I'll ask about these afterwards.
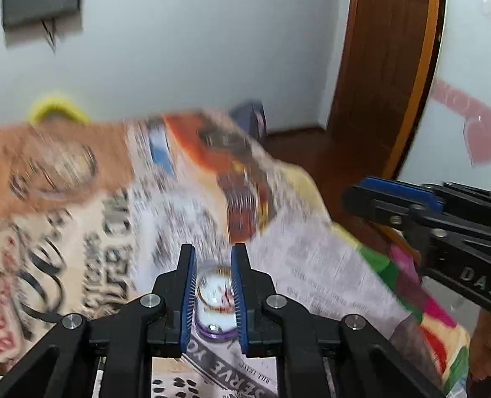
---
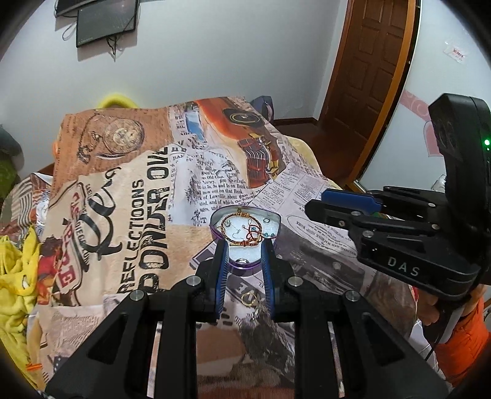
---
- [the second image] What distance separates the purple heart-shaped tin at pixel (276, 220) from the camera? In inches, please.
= 10.5
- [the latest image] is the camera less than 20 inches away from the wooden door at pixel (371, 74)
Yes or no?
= No
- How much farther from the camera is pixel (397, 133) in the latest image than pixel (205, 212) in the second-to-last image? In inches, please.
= 16.0
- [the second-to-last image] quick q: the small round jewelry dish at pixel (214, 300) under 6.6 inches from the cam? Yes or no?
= No
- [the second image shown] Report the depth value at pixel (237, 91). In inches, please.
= 53.9
